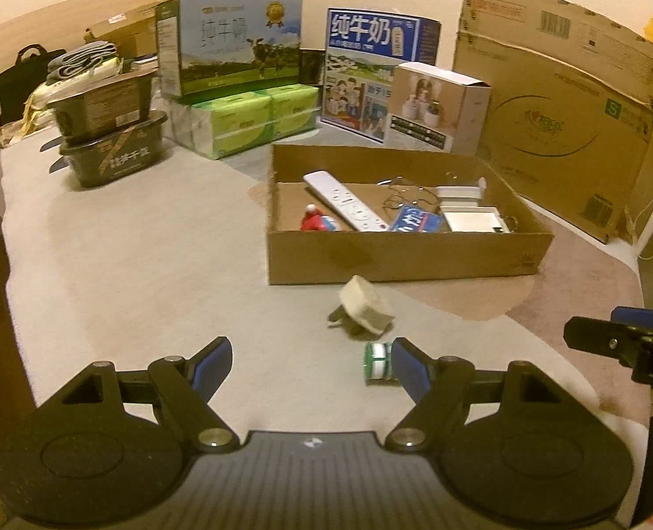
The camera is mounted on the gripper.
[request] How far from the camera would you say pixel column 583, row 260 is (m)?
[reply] It's roughly 0.406 m from the lens.
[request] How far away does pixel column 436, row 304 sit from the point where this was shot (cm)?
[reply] I'd estimate 31.9 cm.
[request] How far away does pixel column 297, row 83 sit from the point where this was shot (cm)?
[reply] About 63.0 cm.
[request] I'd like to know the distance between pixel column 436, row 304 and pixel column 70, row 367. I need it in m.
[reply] Somewhere around 0.355 m.
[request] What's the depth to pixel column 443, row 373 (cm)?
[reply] 9.1 cm or so.
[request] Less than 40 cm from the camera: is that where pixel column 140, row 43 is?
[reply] no
